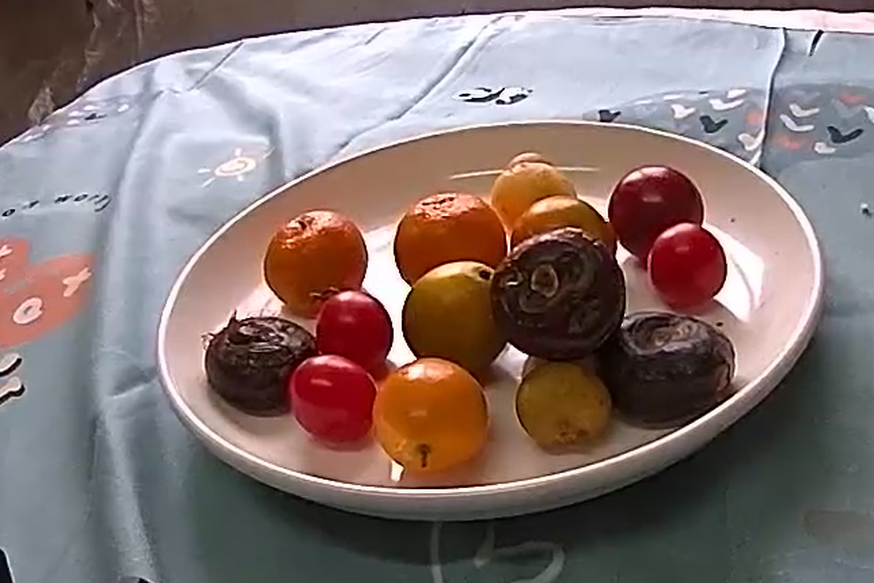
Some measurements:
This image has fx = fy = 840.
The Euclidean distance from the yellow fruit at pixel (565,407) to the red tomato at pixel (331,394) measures 77 mm.
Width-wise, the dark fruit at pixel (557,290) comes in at 42 mm.
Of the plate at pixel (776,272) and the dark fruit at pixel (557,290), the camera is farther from the plate.
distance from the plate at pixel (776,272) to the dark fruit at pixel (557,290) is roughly 101 mm
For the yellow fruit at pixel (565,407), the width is 30 mm.
